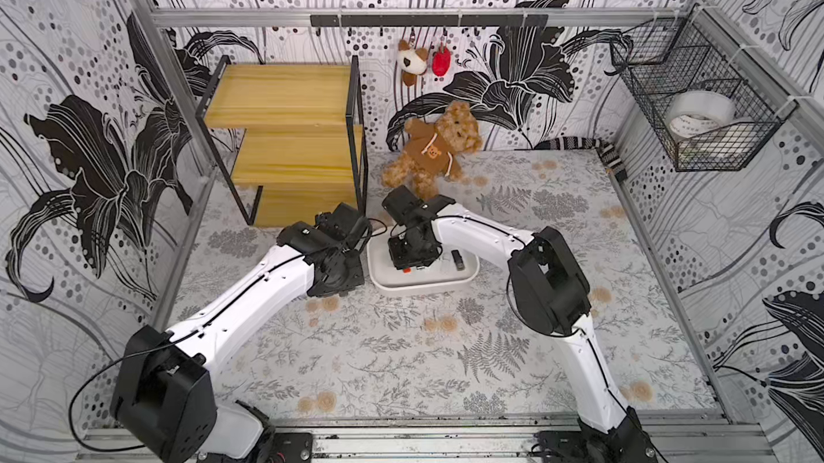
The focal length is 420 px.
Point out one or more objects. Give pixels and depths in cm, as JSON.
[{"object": "striped fabric piece", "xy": [607, 150], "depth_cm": 123.4}, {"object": "white tape roll", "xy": [696, 111], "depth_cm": 73.5}, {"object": "black wire basket", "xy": [712, 104], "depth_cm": 73.9}]
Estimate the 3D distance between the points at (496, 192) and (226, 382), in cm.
78.2
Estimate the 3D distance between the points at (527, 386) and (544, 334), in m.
0.294
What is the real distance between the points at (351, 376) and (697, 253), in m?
0.801
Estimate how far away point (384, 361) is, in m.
0.862
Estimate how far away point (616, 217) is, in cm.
109.4
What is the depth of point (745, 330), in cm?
81.6
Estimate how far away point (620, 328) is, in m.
0.901
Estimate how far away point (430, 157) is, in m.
1.124
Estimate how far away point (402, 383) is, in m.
0.836
